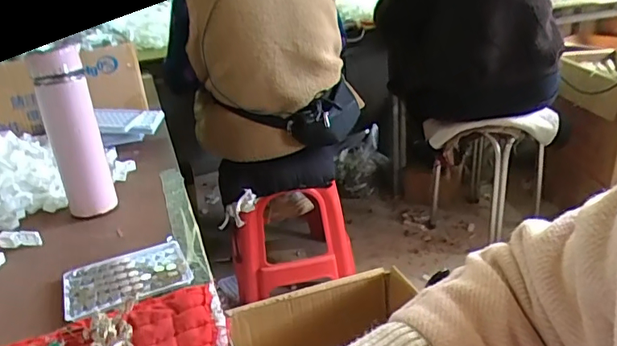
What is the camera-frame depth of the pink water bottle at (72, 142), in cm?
68.9
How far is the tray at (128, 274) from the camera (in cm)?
55.8
